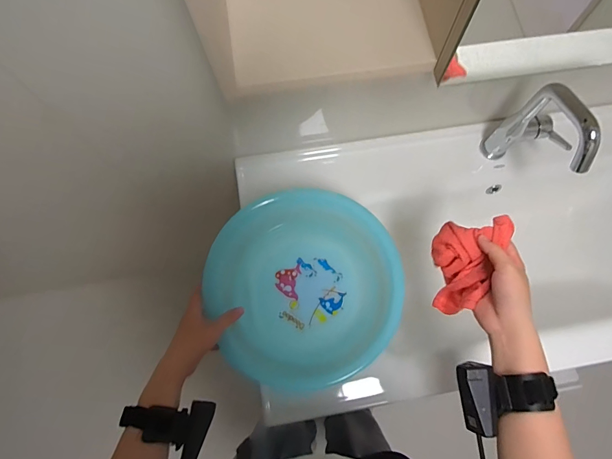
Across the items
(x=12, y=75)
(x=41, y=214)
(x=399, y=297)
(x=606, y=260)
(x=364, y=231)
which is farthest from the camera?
(x=41, y=214)

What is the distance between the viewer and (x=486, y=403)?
0.368 meters

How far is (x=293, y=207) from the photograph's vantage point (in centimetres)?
61.8

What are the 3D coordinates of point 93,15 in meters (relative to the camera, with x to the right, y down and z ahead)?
(-0.479, -0.484, 0.886)

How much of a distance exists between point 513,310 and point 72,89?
1082 millimetres

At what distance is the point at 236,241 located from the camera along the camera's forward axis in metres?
0.602

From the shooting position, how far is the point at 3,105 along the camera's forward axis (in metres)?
0.899

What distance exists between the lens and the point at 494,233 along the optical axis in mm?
445

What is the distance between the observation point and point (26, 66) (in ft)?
2.823

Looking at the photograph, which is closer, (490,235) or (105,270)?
(490,235)

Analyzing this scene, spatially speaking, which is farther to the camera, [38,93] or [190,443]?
[38,93]

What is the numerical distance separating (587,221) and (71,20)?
3.893ft

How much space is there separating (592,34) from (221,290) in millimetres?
930

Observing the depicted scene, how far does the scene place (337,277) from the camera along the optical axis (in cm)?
64.8

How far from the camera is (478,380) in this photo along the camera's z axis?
372 mm

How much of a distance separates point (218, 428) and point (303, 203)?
1041 mm

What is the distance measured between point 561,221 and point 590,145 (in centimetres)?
35.9

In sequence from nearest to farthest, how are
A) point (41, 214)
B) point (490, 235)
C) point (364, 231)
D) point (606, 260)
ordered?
1. point (490, 235)
2. point (364, 231)
3. point (606, 260)
4. point (41, 214)

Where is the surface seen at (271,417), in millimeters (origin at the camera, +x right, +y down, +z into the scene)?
(-53, 301, 595)

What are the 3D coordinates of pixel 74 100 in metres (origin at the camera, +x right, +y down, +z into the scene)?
(-0.592, -0.330, 1.003)

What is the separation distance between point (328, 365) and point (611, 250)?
62.5cm

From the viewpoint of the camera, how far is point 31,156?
1027 millimetres

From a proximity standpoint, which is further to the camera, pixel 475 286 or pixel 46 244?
pixel 46 244
